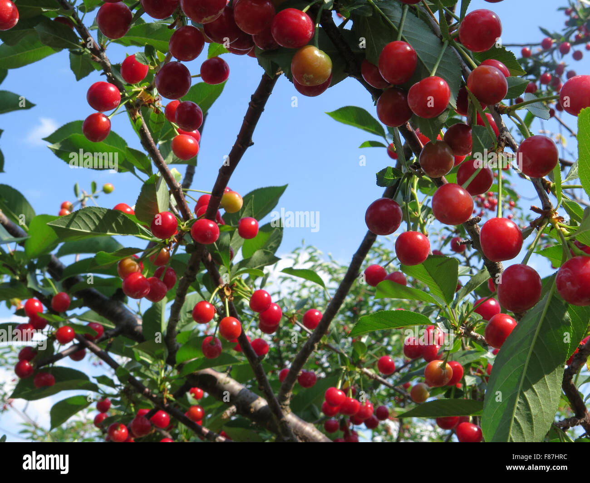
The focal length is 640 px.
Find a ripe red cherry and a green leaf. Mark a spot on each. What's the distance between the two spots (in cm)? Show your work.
Ripe red cherry: at (519, 288), depth ≈ 26.7 cm
Green leaf: at (528, 375), depth ≈ 27.7 cm
Difference across the image ≈ 3.9 cm
Depth difference = 27.7 − 26.7 = 1.0 cm
Distance = √(difference across the image² + depth difference²) = √(3.9² + 1.0²) = 4.0 cm
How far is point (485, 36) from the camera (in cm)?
27.5
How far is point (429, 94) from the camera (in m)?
0.255
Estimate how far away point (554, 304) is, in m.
0.282
